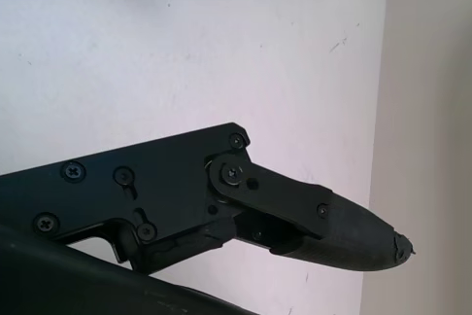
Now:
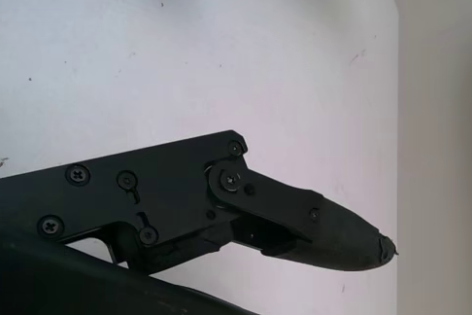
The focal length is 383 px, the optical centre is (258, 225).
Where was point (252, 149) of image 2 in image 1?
hidden
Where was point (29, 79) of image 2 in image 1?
out of view
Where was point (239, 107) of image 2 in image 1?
[208, 98]
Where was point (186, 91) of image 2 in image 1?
[152, 83]
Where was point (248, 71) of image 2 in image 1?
[219, 61]
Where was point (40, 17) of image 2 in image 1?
out of view
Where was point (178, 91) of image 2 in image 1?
[143, 83]
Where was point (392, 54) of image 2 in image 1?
[376, 43]
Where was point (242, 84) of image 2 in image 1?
[212, 75]
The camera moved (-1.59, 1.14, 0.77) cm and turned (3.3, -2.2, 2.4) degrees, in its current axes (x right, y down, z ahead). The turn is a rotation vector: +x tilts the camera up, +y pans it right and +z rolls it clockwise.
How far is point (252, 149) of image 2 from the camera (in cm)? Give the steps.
Same point in image 1: hidden, so can't triangulate
Depth ~ 29.5 cm
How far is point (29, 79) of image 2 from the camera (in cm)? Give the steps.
Same point in image 1: out of view, so can't triangulate
Depth ~ 15.9 cm
